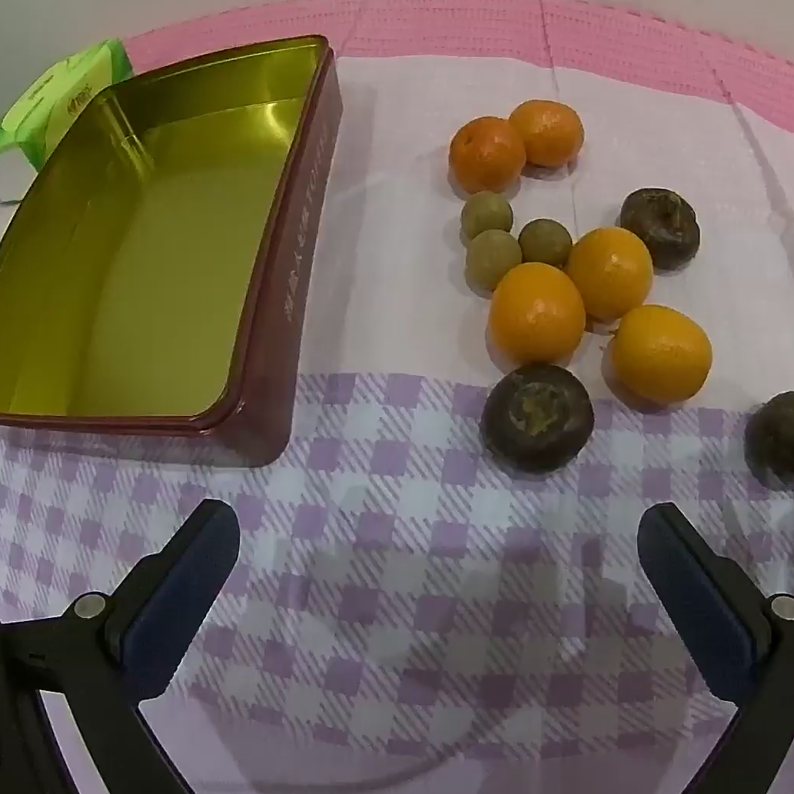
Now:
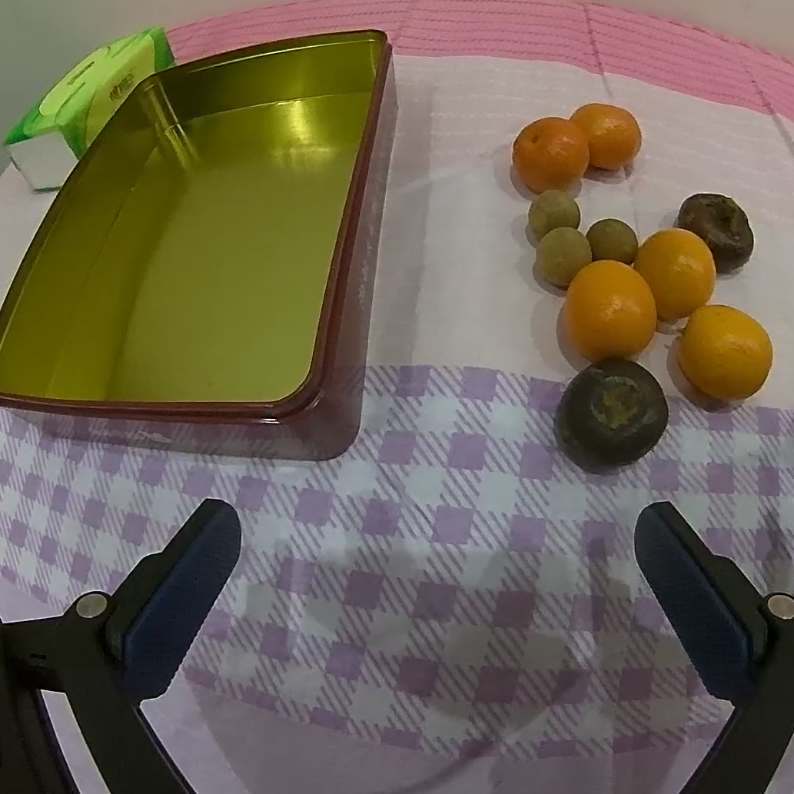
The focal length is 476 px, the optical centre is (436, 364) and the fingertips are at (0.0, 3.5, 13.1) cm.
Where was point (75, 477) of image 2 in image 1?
[38, 487]
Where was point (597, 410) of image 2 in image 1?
[516, 417]
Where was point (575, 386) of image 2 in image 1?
[498, 391]
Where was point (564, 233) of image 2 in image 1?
[491, 236]
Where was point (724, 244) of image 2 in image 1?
[665, 240]
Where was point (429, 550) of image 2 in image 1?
[352, 554]
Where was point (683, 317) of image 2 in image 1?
[617, 318]
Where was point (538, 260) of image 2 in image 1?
[468, 264]
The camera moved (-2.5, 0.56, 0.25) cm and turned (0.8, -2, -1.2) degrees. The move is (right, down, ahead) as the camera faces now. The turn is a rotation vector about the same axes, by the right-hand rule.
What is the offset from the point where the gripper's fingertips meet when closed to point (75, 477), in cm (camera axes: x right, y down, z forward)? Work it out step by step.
Same point in image 1: (38, 487)
Lens distortion: too large to triangulate
Estimated depth ≈ 18.7 cm
Right of the camera ≈ -18.5 cm
Down from the camera ≈ 5.8 cm
From the fingertips = (right, down, depth) - fingertips = (-18.5, 5.8, 18.7) - (0.0, 3.5, 13.1) = (-18.5, 2.3, 5.6) cm
If I closed now, would that point be between the fingertips? no
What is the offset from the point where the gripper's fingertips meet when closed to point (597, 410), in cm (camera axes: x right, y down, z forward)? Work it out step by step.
Same point in image 1: (516, 417)
Lens distortion: too large to triangulate
Estimated depth ≈ 17.4 cm
Right of the camera ≈ 6.2 cm
Down from the camera ≈ 1.8 cm
From the fingertips = (right, down, depth) - fingertips = (6.2, 1.8, 17.4) - (0.0, 3.5, 13.1) = (6.2, -1.7, 4.3) cm
If I closed now, would that point be between the fingertips? no
